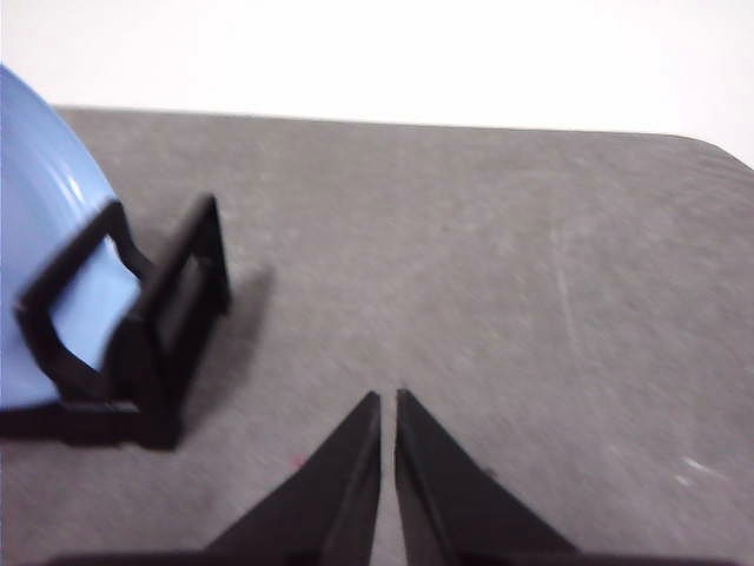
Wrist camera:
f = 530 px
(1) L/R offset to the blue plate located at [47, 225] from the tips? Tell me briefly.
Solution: From here, 19.5 cm to the left.
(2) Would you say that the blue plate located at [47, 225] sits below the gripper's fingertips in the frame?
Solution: No.
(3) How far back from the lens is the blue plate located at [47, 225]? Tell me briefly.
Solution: The camera is 30.6 cm from the blue plate located at [47, 225].
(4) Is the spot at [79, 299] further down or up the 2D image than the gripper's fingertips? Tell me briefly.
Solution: In the 2D image, the spot at [79, 299] appears further up.
